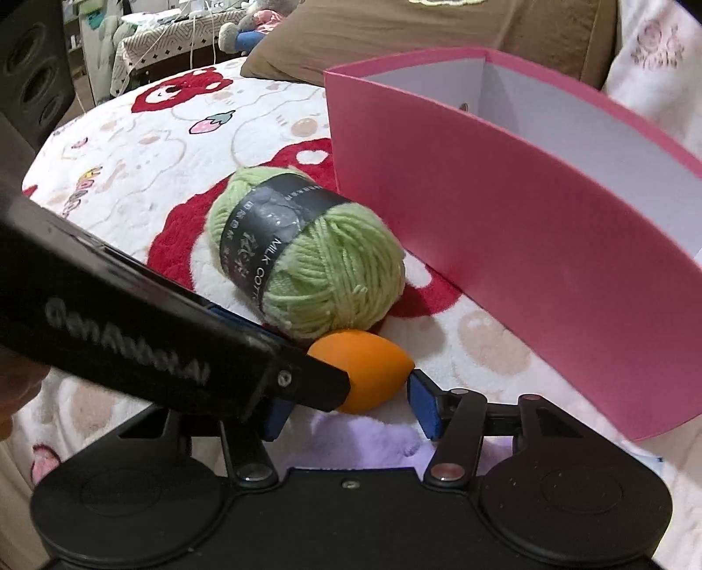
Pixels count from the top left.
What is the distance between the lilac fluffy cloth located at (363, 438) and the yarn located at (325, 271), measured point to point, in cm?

7.7

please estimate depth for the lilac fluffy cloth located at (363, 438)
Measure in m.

0.139

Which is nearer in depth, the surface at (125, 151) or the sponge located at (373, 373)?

sponge located at (373, 373)

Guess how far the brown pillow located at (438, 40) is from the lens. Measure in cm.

28.1

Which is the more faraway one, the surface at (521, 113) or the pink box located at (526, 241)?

surface at (521, 113)

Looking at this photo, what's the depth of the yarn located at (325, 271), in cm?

14.1

